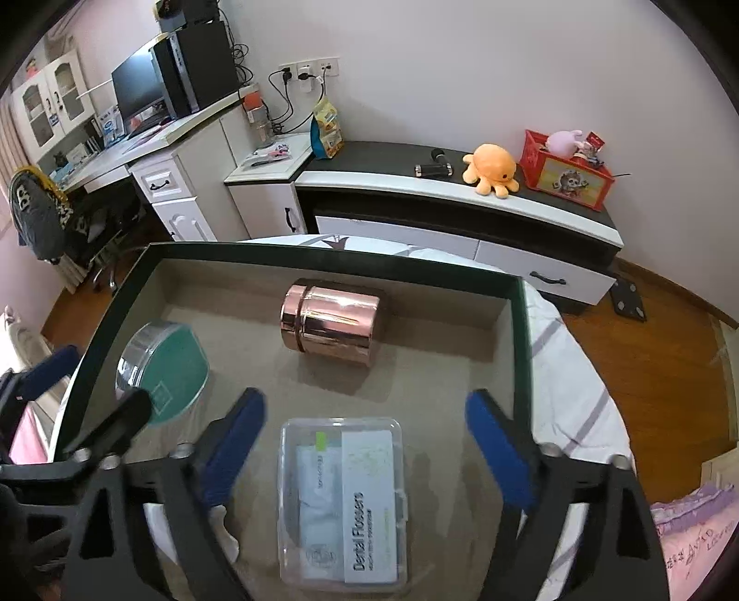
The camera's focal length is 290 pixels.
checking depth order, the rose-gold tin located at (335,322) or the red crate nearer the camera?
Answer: Pretty sure it's the rose-gold tin.
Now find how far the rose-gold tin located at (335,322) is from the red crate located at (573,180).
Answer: I get 101.7 cm.
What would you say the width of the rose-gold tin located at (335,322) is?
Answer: Looks like 3.6 cm.
